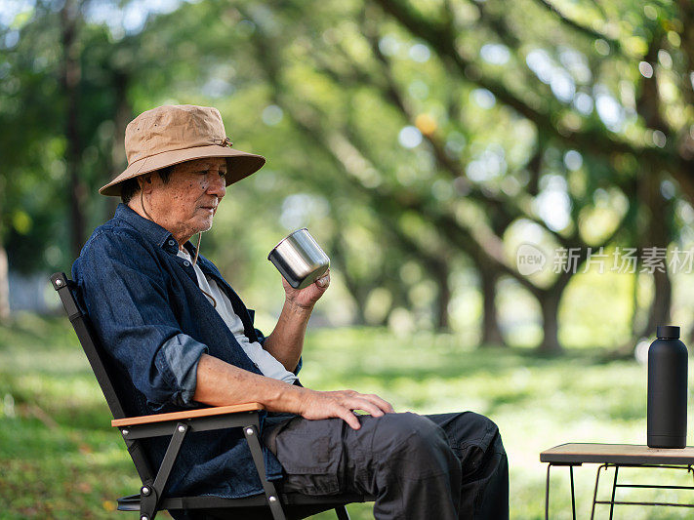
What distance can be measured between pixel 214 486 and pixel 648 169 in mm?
11185

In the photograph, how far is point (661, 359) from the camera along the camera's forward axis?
3091 millimetres

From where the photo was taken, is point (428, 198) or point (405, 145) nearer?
point (428, 198)

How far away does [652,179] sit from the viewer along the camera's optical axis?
56.4 feet

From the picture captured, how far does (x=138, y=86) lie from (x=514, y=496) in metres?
13.0

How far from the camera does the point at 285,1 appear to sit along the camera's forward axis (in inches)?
769

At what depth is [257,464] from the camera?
8.97 feet

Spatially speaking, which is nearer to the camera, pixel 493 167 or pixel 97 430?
pixel 97 430

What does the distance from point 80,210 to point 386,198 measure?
26.7ft

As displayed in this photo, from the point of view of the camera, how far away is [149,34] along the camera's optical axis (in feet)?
54.1

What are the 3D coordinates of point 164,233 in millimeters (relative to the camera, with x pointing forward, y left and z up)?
(3179, 623, 90)

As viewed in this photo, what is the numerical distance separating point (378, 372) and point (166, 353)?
14.0 meters

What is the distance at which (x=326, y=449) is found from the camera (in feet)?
8.93

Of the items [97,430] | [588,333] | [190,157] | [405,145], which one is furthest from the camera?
[588,333]

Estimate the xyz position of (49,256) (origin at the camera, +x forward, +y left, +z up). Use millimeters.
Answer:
(30595, 9778, 128)

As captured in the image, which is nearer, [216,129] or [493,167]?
[216,129]

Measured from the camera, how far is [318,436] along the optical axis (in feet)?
9.01

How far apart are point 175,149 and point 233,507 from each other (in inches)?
47.0

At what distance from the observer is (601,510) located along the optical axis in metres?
5.77

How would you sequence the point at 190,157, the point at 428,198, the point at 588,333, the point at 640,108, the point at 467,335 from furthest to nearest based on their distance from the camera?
the point at 588,333 → the point at 467,335 → the point at 428,198 → the point at 640,108 → the point at 190,157

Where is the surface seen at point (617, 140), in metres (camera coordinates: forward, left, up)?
(12.42, -3.59, 1.58)

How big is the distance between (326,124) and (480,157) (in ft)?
13.6

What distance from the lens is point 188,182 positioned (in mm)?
3216
